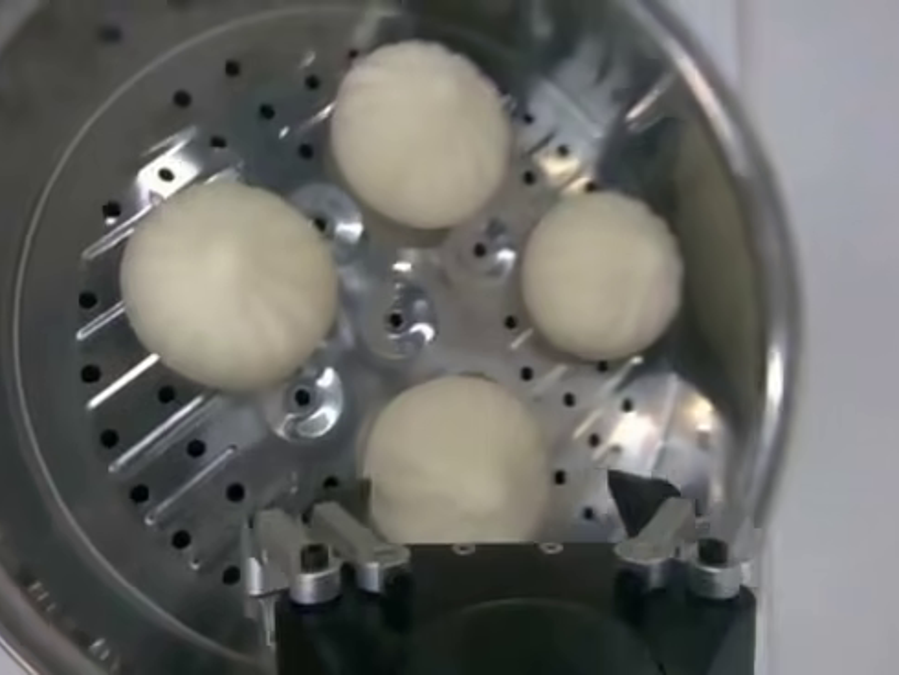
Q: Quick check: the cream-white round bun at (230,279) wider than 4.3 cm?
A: yes
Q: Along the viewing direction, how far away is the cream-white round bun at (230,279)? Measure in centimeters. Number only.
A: 19.9
